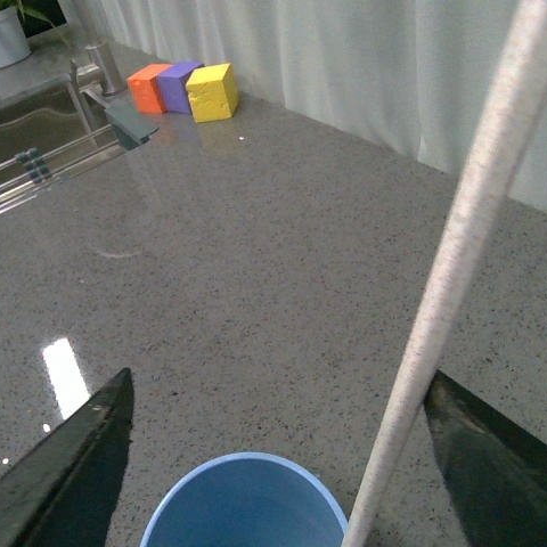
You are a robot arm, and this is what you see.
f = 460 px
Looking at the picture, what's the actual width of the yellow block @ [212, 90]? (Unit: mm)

about 71 mm

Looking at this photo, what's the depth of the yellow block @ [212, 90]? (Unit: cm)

about 64.9 cm

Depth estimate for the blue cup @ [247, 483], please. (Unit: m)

about 0.198 m

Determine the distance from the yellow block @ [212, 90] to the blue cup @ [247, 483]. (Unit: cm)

about 57.8 cm

